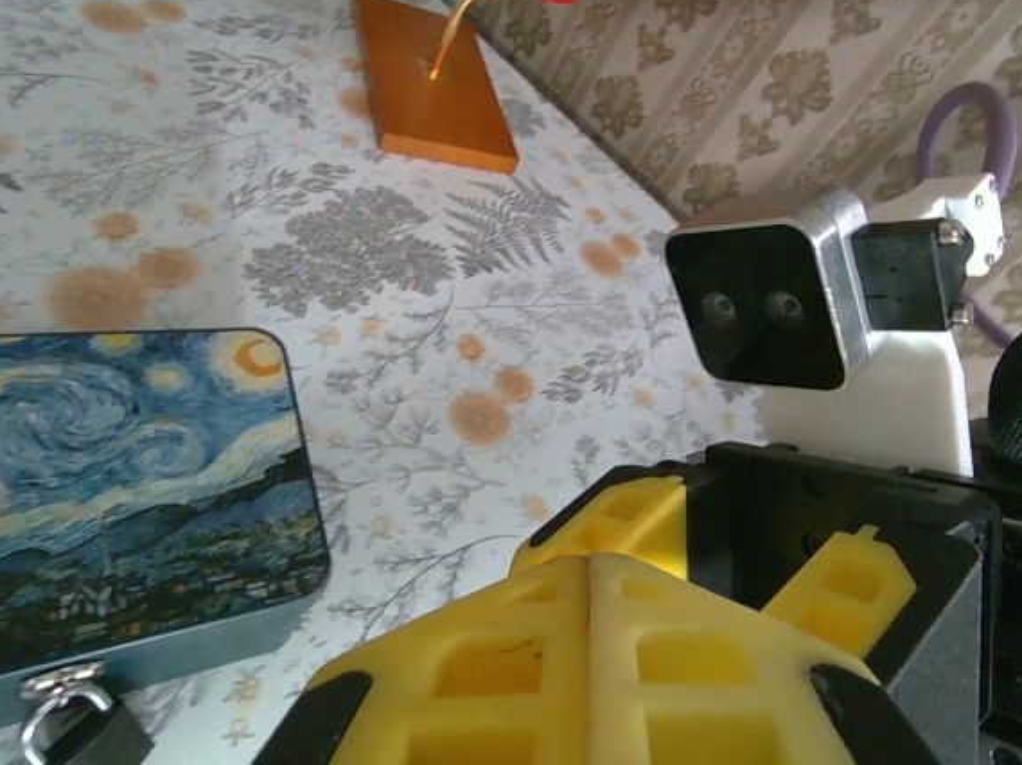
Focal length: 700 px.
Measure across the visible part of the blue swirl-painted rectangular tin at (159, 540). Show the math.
Physical span ≈ 13.9 cm
Edge pixels: (154, 333), (164, 679)
Span in the image = √((164 - 154)² + (679 - 333)²) = 346 px
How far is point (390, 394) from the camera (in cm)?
42.3
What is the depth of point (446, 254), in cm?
52.0
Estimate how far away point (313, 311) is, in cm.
43.4
